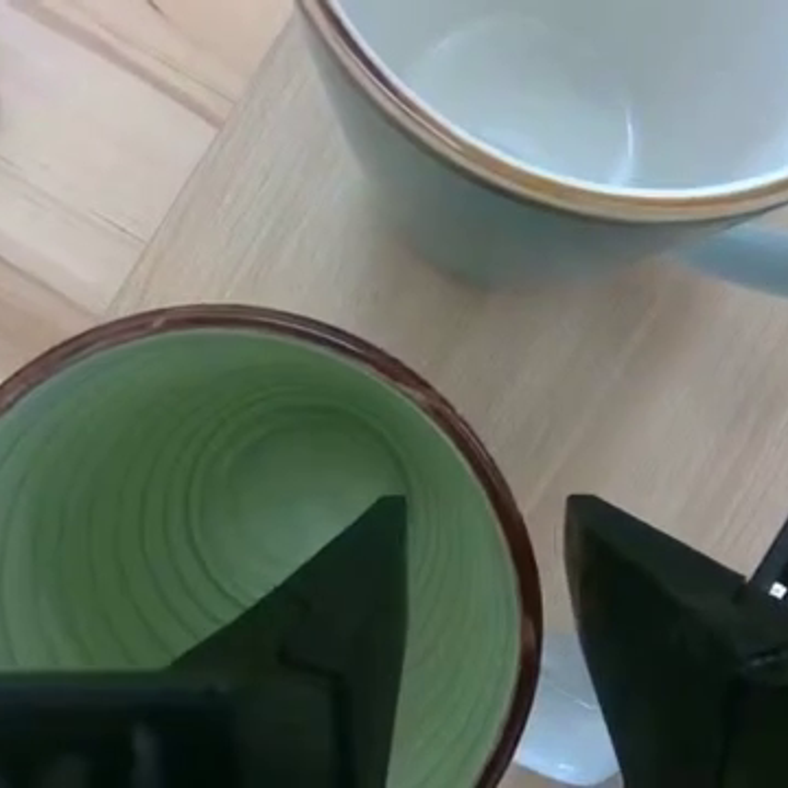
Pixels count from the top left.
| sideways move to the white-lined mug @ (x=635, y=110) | Right: 5.0 centimeters. |
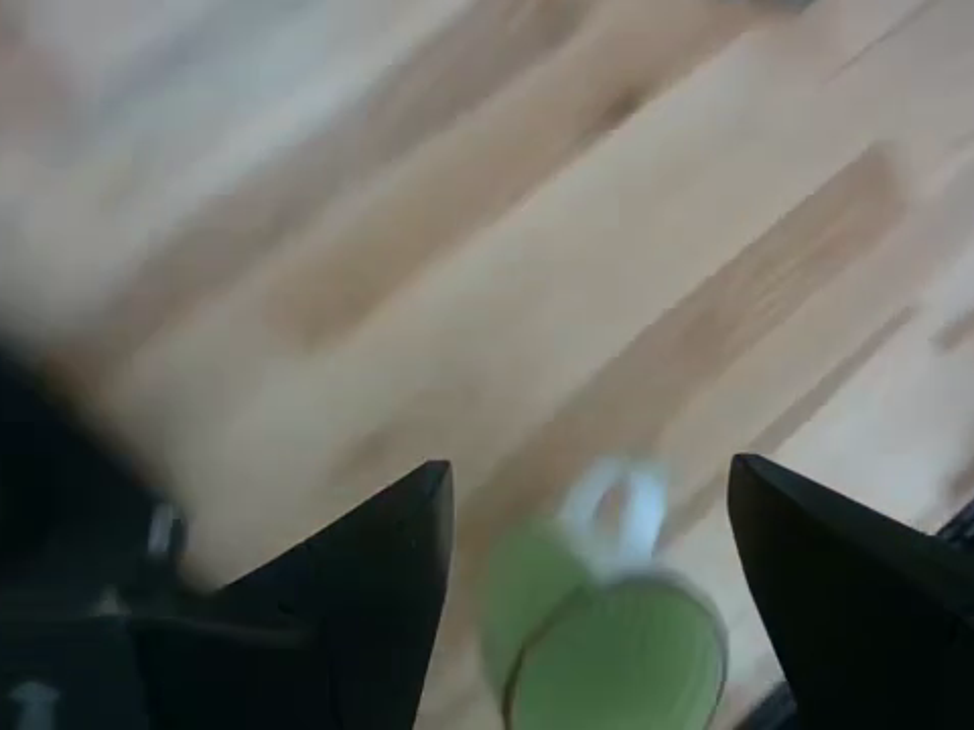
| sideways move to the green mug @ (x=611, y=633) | Right: 2.0 centimeters. |
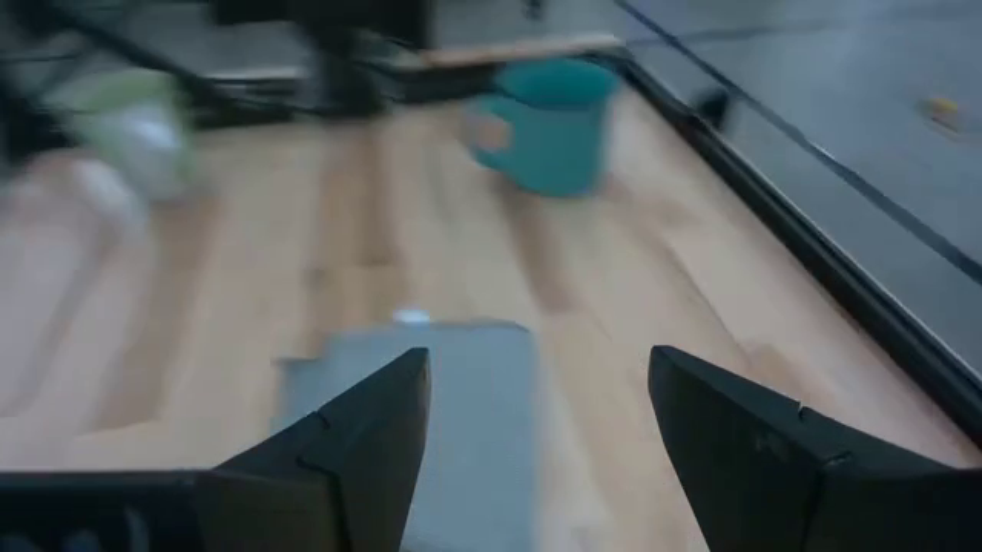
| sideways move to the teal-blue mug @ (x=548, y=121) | Right: 3.6 centimeters. |
